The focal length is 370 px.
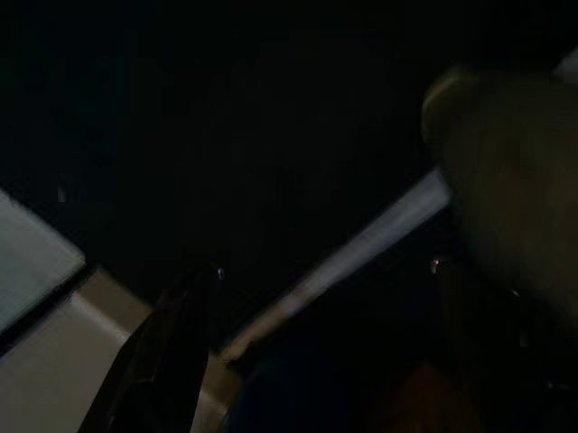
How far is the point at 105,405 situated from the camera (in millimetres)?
68

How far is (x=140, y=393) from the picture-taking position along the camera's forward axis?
0.223 ft

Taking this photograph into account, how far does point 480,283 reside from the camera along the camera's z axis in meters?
0.089

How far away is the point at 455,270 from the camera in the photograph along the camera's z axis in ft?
0.339

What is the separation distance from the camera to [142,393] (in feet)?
0.223

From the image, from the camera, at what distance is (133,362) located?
0.239ft

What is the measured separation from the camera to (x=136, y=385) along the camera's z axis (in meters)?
0.068

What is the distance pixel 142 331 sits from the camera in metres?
0.083
